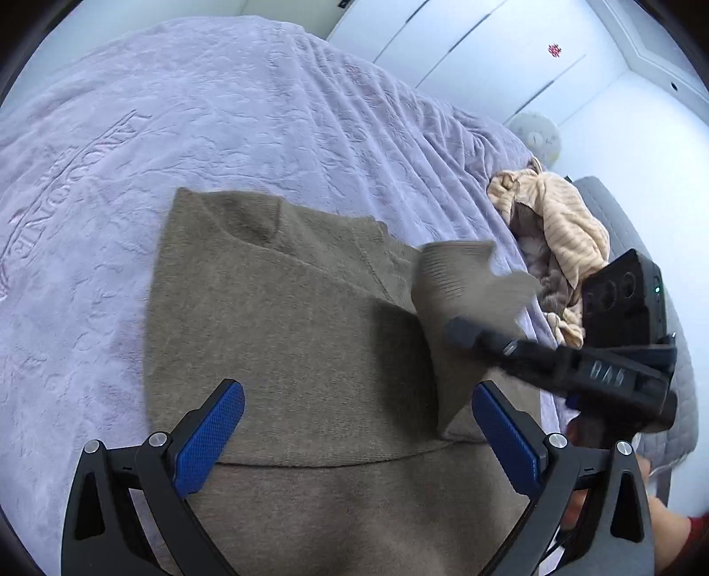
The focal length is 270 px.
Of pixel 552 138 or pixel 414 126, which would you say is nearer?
pixel 414 126

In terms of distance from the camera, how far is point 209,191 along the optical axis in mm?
182

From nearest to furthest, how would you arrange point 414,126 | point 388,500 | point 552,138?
point 388,500 < point 414,126 < point 552,138

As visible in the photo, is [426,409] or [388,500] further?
[426,409]

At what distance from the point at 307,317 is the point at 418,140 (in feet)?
1.692

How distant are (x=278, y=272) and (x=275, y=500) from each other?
0.145 meters

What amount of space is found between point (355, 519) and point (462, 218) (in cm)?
44.8

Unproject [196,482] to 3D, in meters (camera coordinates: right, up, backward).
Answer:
(-0.050, -0.056, -0.060)

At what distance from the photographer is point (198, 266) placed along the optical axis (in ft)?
0.469

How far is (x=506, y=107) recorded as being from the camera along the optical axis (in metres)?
1.512

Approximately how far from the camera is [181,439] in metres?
0.064

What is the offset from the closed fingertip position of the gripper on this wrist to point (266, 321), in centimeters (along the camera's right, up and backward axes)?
(-5.5, 2.2, -3.2)

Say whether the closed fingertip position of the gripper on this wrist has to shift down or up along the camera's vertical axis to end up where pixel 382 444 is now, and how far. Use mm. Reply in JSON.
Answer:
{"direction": "down", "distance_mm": 65}

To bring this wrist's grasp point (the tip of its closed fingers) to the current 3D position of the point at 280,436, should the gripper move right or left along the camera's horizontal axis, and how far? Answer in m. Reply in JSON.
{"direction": "left", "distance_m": 0.042}

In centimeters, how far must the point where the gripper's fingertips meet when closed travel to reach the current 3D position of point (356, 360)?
6.2

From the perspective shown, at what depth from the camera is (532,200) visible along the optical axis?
55.6 cm

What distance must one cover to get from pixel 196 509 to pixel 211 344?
9.3cm

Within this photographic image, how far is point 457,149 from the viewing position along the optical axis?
61.0 centimetres

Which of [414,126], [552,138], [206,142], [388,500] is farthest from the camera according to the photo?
[552,138]

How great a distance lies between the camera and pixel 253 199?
0.184m

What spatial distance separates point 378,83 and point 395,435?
66.3 cm

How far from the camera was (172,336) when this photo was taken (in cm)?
11.9

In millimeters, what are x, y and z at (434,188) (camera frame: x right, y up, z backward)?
(135, 196, -433)

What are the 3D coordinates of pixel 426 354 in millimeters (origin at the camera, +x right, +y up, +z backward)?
(62, -48, -235)

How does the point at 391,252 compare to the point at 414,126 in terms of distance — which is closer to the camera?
the point at 391,252

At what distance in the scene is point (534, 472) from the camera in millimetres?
54

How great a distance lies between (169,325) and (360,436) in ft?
0.444
